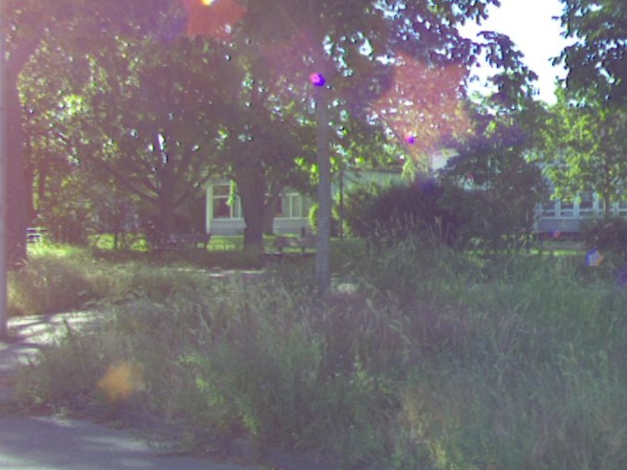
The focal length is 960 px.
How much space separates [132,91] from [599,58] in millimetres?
12226

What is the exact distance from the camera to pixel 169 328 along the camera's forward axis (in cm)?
945

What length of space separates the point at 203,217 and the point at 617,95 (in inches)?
2216

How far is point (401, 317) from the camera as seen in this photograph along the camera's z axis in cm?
821

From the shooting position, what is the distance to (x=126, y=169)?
2917cm

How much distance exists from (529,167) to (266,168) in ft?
29.7

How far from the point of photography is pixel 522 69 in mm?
10270

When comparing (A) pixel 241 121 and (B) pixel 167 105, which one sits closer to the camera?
(A) pixel 241 121

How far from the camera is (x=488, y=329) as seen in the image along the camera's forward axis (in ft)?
25.4

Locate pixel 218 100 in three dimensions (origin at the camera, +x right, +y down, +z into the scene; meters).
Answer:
(-2.48, -3.60, 27.03)

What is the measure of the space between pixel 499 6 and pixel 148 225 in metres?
22.5

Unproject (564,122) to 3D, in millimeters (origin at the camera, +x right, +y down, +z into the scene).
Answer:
(7482, -3280, 27711)

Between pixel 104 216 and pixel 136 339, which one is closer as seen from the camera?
pixel 136 339

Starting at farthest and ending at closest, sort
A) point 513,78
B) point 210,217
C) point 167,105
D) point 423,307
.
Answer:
point 210,217, point 167,105, point 513,78, point 423,307

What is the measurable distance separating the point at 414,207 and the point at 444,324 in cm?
1409

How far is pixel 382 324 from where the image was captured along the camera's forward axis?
838 cm

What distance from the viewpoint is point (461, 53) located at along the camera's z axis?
9919 mm

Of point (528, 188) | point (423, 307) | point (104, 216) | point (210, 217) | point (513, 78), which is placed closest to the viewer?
point (423, 307)

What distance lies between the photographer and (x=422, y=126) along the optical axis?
55512 millimetres

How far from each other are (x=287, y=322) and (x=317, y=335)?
0.52 meters

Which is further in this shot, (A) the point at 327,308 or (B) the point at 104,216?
(B) the point at 104,216

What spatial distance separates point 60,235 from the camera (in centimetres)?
3665

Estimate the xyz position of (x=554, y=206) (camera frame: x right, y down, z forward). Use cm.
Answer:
(531, -60, 2059)
